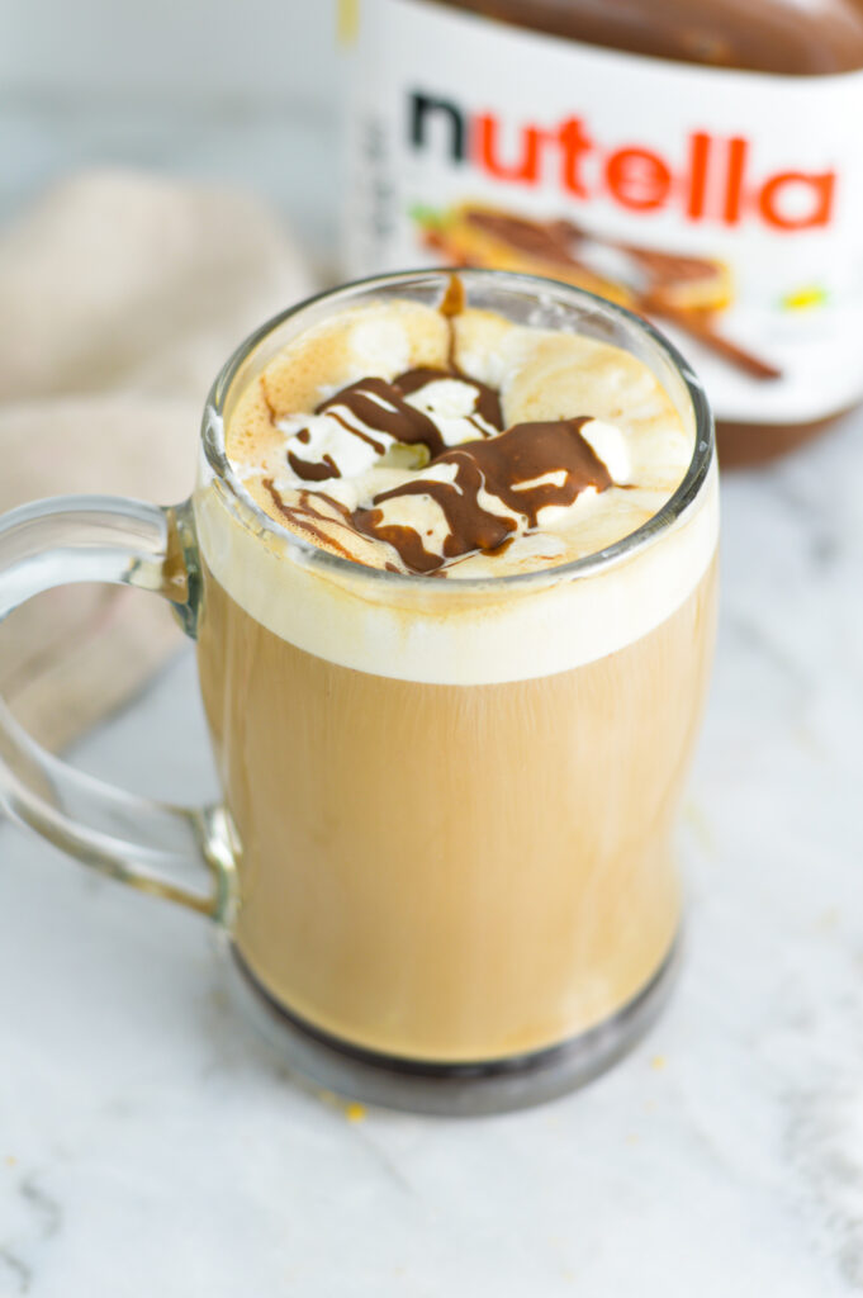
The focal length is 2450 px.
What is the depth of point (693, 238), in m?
0.534
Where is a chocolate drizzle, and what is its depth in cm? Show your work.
Pixel: (453, 475)
Edge pixels: (264, 481), (601, 460)
Size in the image = √((601 − 264)² + (481 − 460)²) = 338 px
True size ≈ 5.3 cm
Depth = focal length × true size ÷ size in the image = 2450 × 5.3 ÷ 338 = 38.4 cm
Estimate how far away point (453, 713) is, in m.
0.379
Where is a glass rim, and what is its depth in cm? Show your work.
Pixel: (478, 582)
Edge pixels: (202, 430), (711, 441)
Size in the image = √((711 − 202)² + (441 − 430)²) = 509 px
True size ≈ 7.9 cm
Depth = focal length × true size ÷ size in the image = 2450 × 7.9 ÷ 509 = 38.0 cm
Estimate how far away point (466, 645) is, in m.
0.371
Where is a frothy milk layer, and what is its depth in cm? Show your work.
Pixel: (456, 415)
Edge pixels: (200, 488), (714, 511)
Size in the image = √((714 − 200)² + (511 − 488)²) = 515 px
True size ≈ 8.0 cm
Depth = focal length × true size ÷ size in the image = 2450 × 8.0 ÷ 515 = 38.1 cm
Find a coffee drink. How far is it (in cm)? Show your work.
Pixel: (454, 668)
Edge pixels: (454, 285), (454, 1059)
Size in the image = 1059 − 285 = 774 px
True size ≈ 12.4 cm
Depth = focal length × true size ÷ size in the image = 2450 × 12.4 ÷ 774 = 39.3 cm
